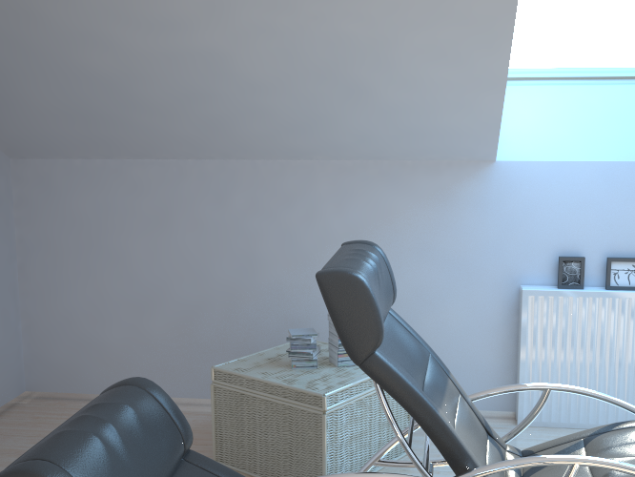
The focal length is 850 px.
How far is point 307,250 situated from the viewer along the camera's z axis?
16.3 feet

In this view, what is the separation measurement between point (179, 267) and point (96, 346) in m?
0.75

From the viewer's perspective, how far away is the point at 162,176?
5042mm

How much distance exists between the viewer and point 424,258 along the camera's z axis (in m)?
4.87

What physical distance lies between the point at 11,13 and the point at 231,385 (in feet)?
6.45

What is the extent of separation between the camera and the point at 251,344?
5.10 meters

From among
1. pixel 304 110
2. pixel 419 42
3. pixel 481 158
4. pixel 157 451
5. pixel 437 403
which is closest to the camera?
pixel 157 451

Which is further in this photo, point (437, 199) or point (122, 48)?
point (437, 199)

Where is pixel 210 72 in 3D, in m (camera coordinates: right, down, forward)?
(-0.51, -0.78, 4.05)

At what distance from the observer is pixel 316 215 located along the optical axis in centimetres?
493

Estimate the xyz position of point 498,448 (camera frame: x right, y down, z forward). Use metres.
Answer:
(0.71, 0.83, 3.29)

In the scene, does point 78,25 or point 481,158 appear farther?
point 481,158

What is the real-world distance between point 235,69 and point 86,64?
2.35 feet

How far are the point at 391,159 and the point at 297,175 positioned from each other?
549mm

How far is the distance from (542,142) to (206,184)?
1.95m

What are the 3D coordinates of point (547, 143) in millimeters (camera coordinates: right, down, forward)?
(1290, -531, 4728)

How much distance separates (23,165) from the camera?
5165mm

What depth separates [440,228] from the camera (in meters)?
4.83

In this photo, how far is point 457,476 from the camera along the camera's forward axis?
8.93 feet

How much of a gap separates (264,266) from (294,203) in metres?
0.42

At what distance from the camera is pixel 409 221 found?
15.9 ft

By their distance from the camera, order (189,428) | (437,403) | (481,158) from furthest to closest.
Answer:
(481,158)
(437,403)
(189,428)
